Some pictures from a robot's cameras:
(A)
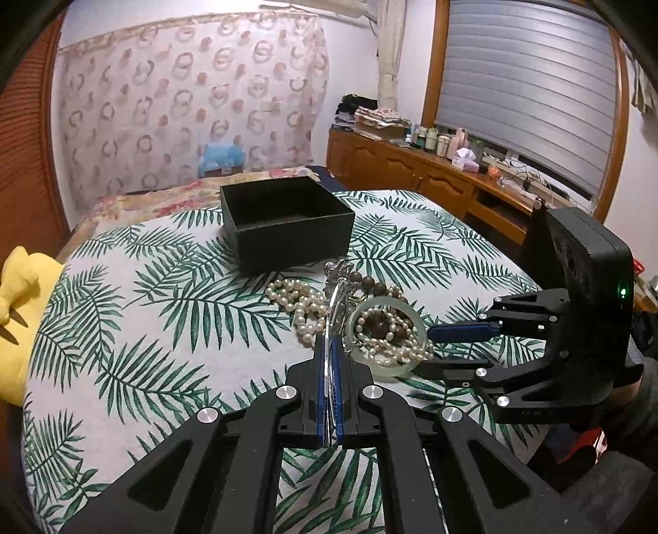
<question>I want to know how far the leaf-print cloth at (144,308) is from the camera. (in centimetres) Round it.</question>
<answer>Approximately 20 cm</answer>
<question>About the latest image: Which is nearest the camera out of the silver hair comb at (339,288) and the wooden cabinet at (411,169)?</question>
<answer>The silver hair comb</answer>
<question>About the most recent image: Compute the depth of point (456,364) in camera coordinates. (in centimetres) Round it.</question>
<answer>Approximately 15 cm</answer>
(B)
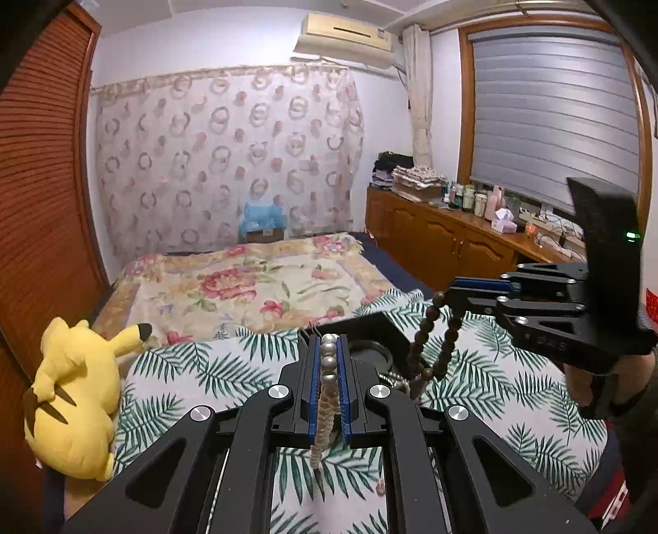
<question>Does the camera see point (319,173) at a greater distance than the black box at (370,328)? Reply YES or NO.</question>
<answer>YES</answer>
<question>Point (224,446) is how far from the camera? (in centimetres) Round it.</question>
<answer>Approximately 6 cm</answer>
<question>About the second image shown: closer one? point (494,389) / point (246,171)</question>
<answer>Point (494,389)</answer>
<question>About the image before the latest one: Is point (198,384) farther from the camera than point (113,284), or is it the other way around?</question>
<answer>Point (113,284)</answer>
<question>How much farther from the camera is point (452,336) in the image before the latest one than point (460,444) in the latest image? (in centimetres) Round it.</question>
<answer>13 cm</answer>
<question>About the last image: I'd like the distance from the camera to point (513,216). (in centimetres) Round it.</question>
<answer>Approximately 119 cm</answer>
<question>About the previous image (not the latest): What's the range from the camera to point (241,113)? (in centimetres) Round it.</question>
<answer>Approximately 164 cm</answer>
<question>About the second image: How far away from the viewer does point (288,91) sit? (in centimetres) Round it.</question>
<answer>Approximately 162 cm</answer>
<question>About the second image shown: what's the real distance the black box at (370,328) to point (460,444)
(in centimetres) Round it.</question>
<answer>Approximately 32 cm</answer>
